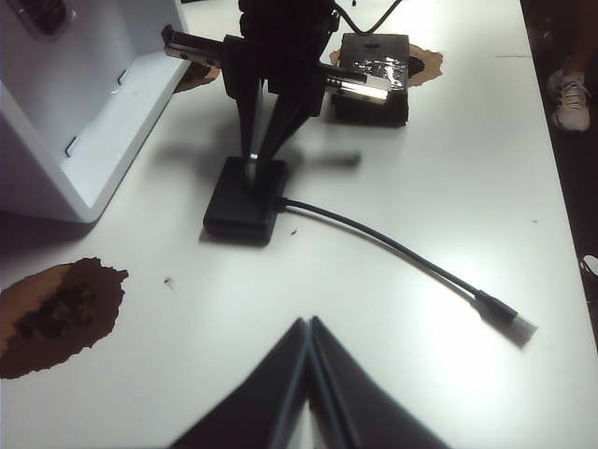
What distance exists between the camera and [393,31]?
1.560ft

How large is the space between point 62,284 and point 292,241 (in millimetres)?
176

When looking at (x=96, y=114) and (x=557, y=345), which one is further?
(x=96, y=114)

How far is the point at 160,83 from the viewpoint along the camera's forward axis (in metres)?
0.409

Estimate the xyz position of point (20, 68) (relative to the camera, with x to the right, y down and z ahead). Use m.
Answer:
(-0.201, -0.110, 0.298)

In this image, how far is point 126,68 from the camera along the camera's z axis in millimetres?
418

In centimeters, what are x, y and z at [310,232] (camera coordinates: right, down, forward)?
(0.3, 0.5, 32.5)

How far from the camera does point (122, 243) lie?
1.096 ft

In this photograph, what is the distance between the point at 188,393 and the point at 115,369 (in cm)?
5.4

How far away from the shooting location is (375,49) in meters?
0.406

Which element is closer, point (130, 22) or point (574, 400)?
point (574, 400)

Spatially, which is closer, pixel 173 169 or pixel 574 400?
pixel 574 400

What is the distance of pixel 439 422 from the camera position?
246 millimetres

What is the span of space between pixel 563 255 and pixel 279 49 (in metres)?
0.243

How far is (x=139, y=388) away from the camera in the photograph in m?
0.278

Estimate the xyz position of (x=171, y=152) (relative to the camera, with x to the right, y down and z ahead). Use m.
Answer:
(-0.122, -0.065, 0.382)

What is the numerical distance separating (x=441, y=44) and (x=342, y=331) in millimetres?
332

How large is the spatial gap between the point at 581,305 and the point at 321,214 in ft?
0.601

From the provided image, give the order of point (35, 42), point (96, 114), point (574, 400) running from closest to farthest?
point (574, 400) < point (35, 42) < point (96, 114)

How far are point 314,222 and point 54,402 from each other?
0.214 metres

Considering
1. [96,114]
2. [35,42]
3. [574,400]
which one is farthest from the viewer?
[96,114]

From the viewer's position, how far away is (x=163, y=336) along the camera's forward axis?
0.965 ft

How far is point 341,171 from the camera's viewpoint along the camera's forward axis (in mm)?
355
